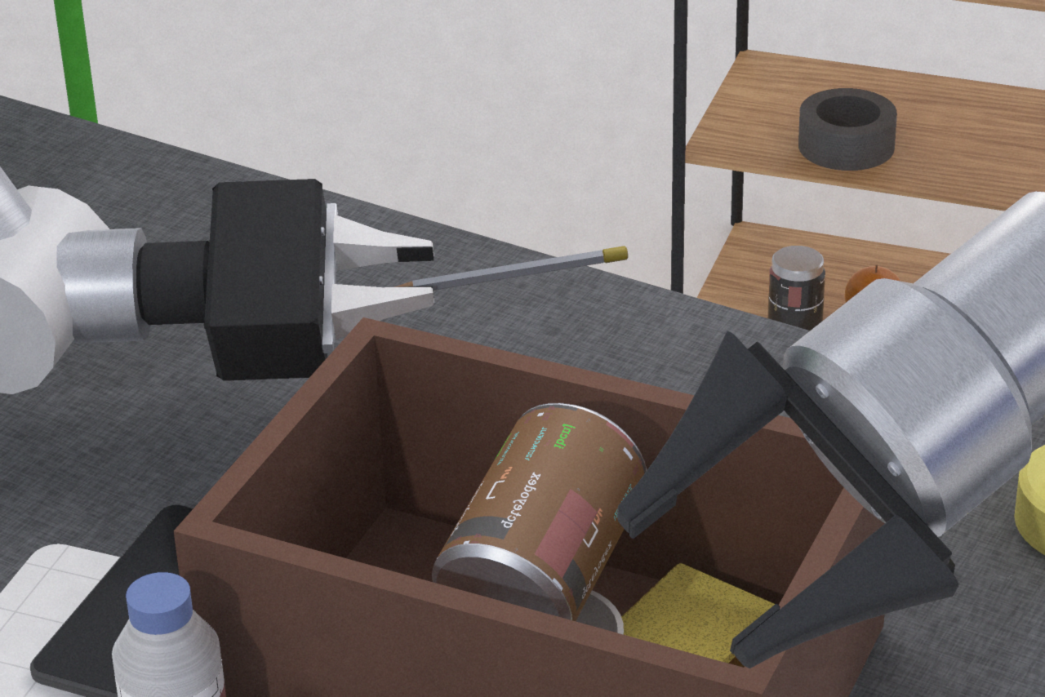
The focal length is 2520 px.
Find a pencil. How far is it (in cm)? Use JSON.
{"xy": [522, 268], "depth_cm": 142.5}
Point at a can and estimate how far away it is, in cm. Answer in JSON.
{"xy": [544, 512], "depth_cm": 121.6}
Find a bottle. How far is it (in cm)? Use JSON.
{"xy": [166, 643], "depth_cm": 118.1}
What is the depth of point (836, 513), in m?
1.21
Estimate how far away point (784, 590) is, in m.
1.32
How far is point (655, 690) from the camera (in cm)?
113.4
